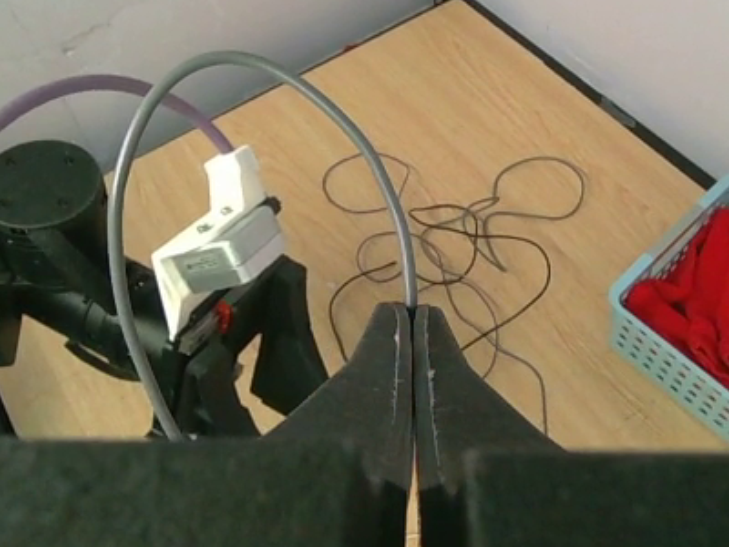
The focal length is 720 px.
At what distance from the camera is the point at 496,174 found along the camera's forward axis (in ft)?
2.591

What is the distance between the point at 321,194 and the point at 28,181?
45.4cm

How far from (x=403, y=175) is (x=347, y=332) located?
204mm

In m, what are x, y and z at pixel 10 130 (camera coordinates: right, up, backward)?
(-0.386, 0.157, -0.811)

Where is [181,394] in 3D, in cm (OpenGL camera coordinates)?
(-9.2, -6.1, -37.7)

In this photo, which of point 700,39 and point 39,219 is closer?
point 39,219

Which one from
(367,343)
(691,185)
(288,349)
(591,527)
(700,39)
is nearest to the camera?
(591,527)

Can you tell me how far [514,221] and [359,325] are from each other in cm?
19.9

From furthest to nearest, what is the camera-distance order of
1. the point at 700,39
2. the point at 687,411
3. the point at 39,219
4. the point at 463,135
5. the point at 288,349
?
the point at 463,135 > the point at 700,39 > the point at 687,411 > the point at 288,349 > the point at 39,219

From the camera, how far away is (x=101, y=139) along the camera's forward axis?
88.0cm

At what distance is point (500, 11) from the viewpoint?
3.102 ft

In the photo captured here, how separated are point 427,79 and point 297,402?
54.9 centimetres

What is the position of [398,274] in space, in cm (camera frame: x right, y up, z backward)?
(3.6, 0.0, -73.3)

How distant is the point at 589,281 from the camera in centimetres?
70.0

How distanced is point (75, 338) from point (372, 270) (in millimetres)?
365

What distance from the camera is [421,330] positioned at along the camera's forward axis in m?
0.125

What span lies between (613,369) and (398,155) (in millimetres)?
341

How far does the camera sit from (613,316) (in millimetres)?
609

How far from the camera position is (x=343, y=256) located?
753 millimetres

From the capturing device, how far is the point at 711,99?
71.4 centimetres

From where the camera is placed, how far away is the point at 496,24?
937mm

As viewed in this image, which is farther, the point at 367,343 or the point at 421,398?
the point at 367,343

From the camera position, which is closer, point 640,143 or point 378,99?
point 640,143
